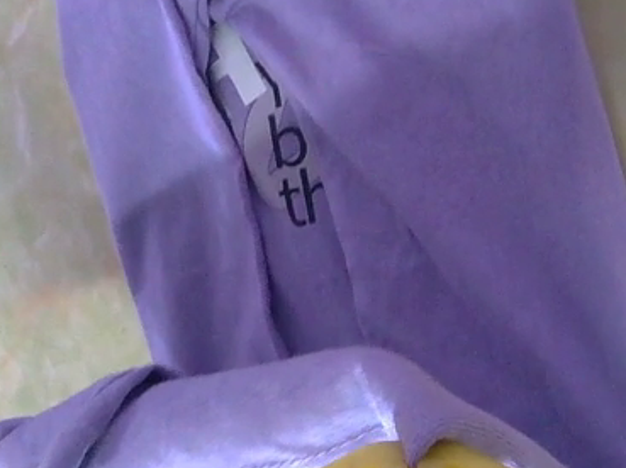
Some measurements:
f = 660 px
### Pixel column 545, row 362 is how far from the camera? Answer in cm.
It's about 17.8 cm away.

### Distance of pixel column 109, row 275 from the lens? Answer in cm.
Somewhere near 32.3 cm.

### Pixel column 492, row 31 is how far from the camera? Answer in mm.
The depth is 176 mm.

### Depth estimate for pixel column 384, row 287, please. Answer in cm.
Approximately 21.0 cm.

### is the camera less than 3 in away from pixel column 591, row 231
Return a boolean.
False

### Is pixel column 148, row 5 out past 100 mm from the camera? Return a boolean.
True

